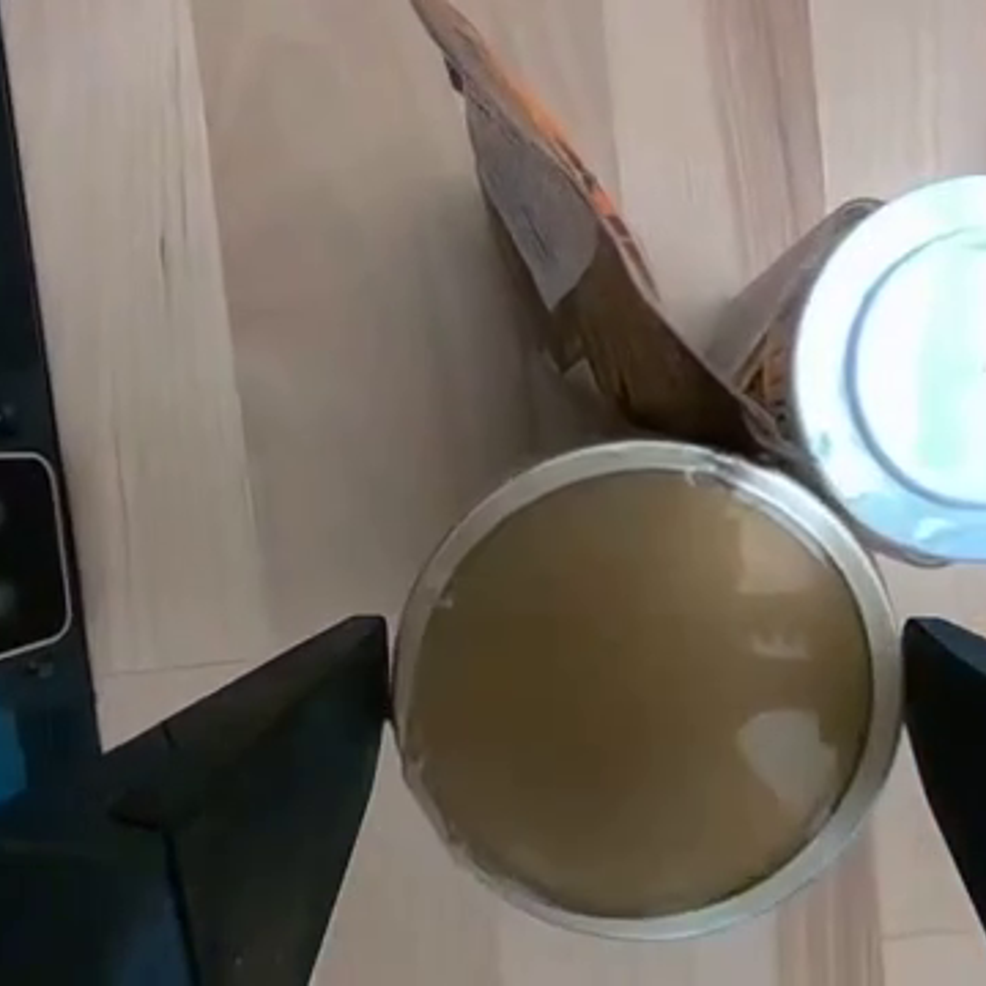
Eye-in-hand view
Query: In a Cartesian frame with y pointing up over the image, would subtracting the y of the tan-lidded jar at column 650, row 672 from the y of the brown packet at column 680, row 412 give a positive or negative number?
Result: positive
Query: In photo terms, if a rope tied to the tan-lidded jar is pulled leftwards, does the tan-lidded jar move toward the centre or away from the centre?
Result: toward the centre
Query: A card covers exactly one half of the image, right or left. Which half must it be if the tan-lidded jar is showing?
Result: left
